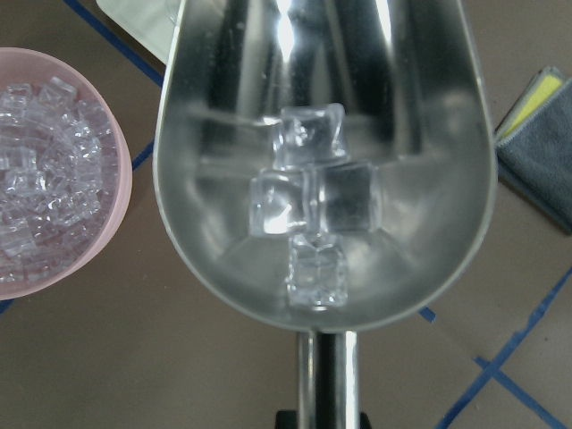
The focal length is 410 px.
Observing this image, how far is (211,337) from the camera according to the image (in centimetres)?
40.0

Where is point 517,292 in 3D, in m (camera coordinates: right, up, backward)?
(0.223, -0.077, -0.399)

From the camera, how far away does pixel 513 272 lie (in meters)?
0.401

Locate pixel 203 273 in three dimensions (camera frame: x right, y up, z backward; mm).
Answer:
(-25, -18, -123)

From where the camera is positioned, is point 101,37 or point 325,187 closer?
point 325,187

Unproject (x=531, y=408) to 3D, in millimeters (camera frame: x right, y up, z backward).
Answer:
(232, -186, -391)

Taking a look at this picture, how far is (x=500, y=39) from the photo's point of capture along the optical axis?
0.418 m

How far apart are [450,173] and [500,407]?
1.159 feet

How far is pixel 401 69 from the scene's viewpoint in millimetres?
154

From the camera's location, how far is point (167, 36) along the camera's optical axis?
423 mm

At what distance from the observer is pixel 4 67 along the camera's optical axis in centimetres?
34.0

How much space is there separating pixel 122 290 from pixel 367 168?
34.0cm

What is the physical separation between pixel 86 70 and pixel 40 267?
20.6 cm

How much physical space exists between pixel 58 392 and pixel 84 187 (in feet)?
0.683

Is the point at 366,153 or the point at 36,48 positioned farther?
the point at 36,48

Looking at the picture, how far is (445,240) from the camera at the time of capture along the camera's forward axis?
0.425 ft

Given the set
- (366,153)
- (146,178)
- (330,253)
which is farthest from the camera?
(146,178)

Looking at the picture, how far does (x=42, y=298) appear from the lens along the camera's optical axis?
1.326 ft

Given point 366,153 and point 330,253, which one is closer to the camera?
point 330,253

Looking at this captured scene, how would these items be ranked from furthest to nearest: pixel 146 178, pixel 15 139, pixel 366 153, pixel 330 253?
pixel 146 178
pixel 15 139
pixel 366 153
pixel 330 253

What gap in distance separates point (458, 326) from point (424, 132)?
306 mm

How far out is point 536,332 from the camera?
1.299ft

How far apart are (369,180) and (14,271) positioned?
0.340m
